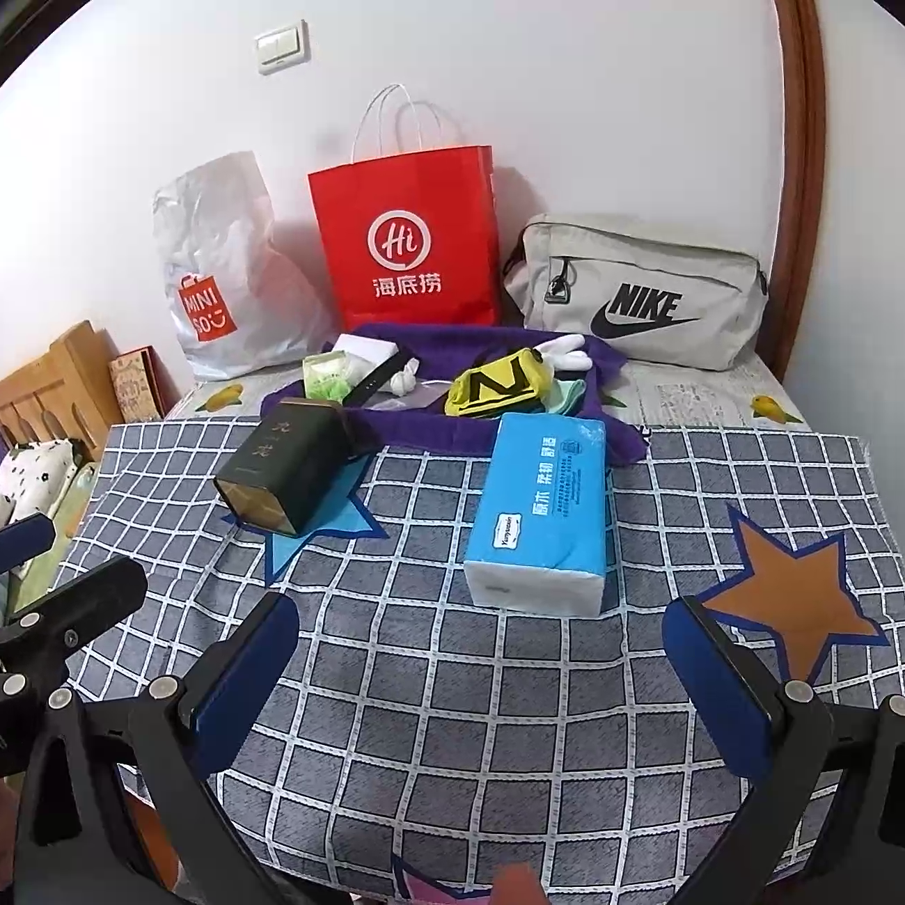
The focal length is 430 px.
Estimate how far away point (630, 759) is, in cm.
19.1
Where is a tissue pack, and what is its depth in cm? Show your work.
Location: (546, 516)
Endpoints: (479, 503), (606, 524)
Apparent size = sqrt((606 - 479)^2 + (524 - 503)^2) = 129 px
Real size: about 8.6 cm
Distance = focal length * real size / apparent size = 430 * 8.6 / 129 = 28.7 cm
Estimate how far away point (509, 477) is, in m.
0.304
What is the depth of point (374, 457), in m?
0.412
